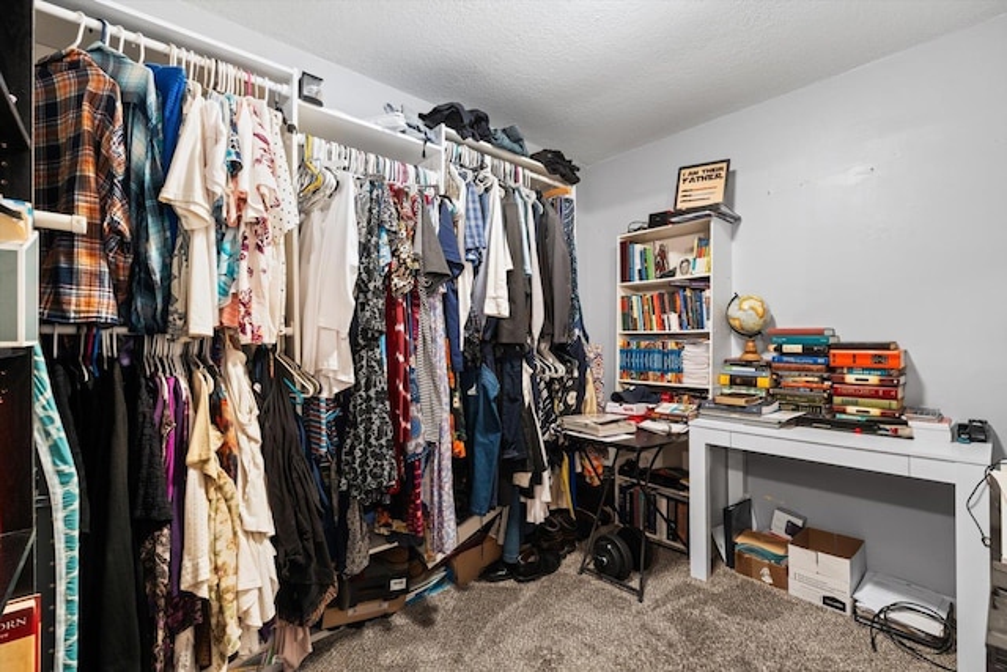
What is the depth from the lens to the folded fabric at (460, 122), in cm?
226.0
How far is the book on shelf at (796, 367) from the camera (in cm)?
231.4
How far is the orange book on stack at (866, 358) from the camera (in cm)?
210.0
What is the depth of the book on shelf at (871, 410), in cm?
208.7
